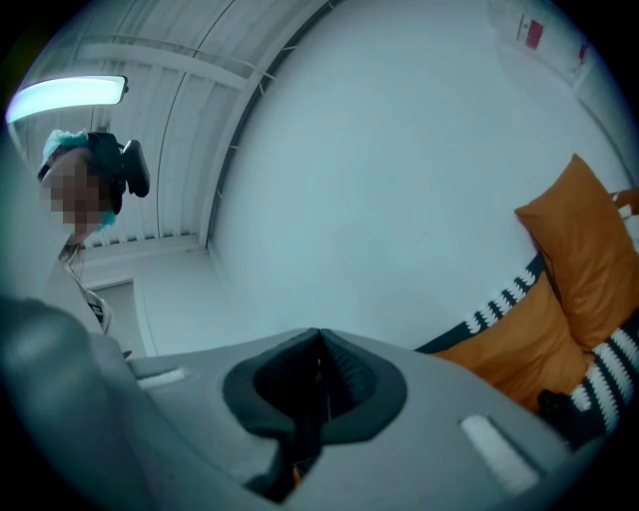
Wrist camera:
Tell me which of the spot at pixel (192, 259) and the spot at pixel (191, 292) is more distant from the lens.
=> In terms of distance to the camera, between the spot at pixel (192, 259) and the spot at pixel (191, 292) the larger belongs to the spot at pixel (192, 259).
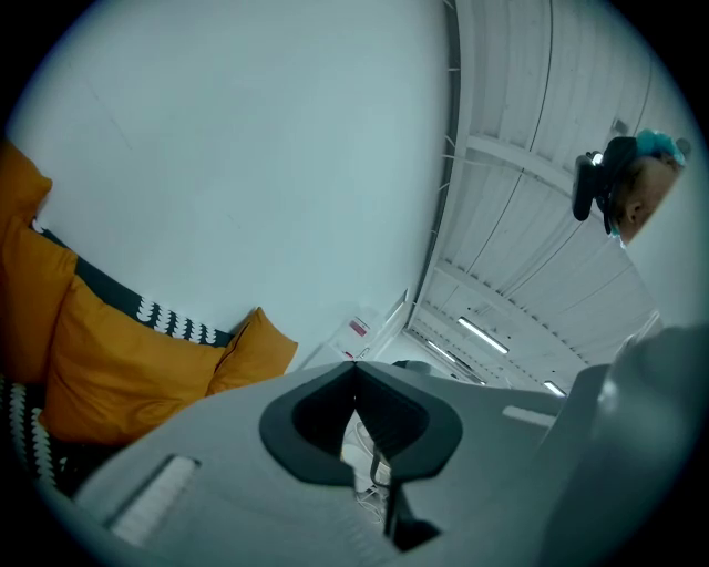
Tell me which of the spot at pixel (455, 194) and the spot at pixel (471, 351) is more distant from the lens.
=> In terms of distance to the camera, between the spot at pixel (455, 194) and the spot at pixel (471, 351) the larger belongs to the spot at pixel (471, 351).
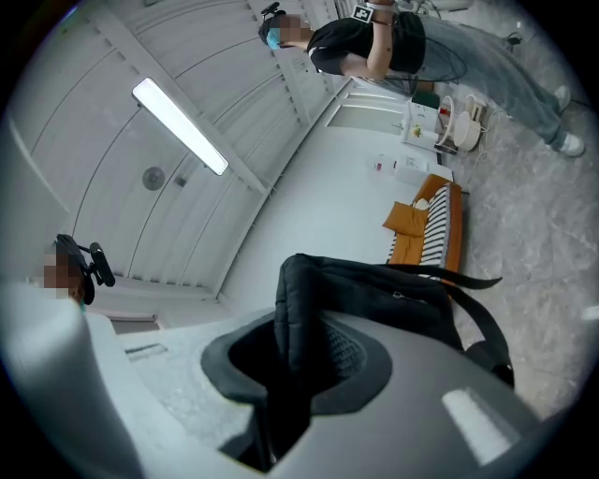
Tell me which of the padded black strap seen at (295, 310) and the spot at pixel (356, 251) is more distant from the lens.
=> In terms of distance to the camera, between the padded black strap seen at (295, 310) and the spot at pixel (356, 251) the larger belongs to the spot at pixel (356, 251).
